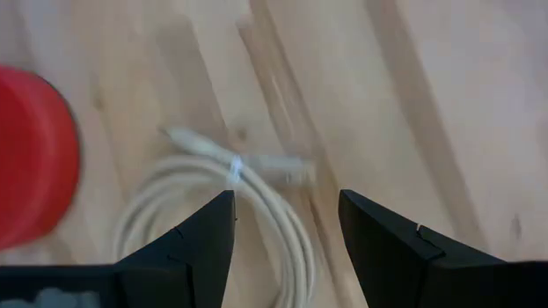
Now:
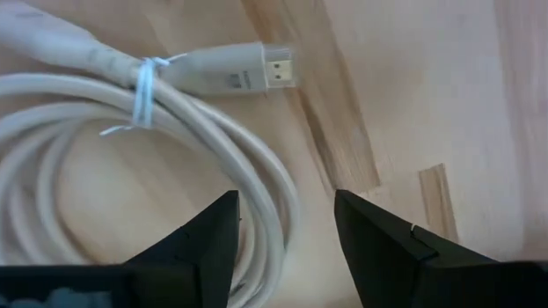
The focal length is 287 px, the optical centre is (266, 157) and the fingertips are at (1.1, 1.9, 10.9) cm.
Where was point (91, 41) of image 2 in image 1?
[213, 144]
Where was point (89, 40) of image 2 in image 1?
[212, 143]
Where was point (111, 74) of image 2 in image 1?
[220, 158]
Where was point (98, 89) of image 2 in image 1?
[212, 164]
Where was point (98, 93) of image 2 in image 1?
[212, 166]
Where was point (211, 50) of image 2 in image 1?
[272, 157]
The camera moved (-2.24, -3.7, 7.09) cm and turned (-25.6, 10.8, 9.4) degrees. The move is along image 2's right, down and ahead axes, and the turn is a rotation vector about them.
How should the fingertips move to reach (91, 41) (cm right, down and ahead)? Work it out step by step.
Match in image 1: (213, 144)
Lens distortion: small
Corrected for the turn = (213, 144) rotated by (25.6, -10.8, -9.4) degrees = (129, 15)
Shift in x = 129 − 91 = 38 px
Pixels from centre = 129 − 266 = -137 px
Depth = (focal length × move right − pixels from centre × move ahead) ÷ shift = (287 × (-2.24) − (-137) × 7.09) ÷ 38 = (-642.88 − (-971.33)) ÷ 38 = 328.45 ÷ 38 = 8.6 cm
Right of the camera = (x − centre x) × depth ÷ focal length = (91 − 266) × 8.6 ÷ 287 = -5.2 cm
Down from the camera = (y − centre y) × depth ÷ focal length = (41 − 157) × 8.6 ÷ 287 = -3.5 cm
From the fingertips = (right, down, depth) − fingertips = (-5.2, -3.5, 8.6) − (1.1, 1.9, 10.9) = (-6.3, -5.4, -2.3) cm
Between the fingers? no
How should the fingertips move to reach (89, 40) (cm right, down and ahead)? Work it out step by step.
Match in image 1: (212, 143)
Lens distortion: small
Corrected for the turn = (212, 143) rotated by (25.6, -10.8, -9.4) degrees = (127, 13)
Shift in x = 127 − 89 = 38 px
Pixels from centre = 127 − 266 = -139 px
Depth = (focal length × move right − pixels from centre × move ahead) ÷ shift = (287 × (-2.24) − (-139) × 7.09) ÷ 38 = (-642.88 − (-985.51)) ÷ 38 = 342.63 ÷ 38 = 9.0 cm
Right of the camera ≈ -5.7 cm
Down from the camera ≈ -3.8 cm
From the fingertips = (right, down, depth) − fingertips = (-5.7, -3.8, 9.0) − (1.1, 1.9, 10.9) = (-6.8, -5.7, -1.9) cm
Between the fingers? no
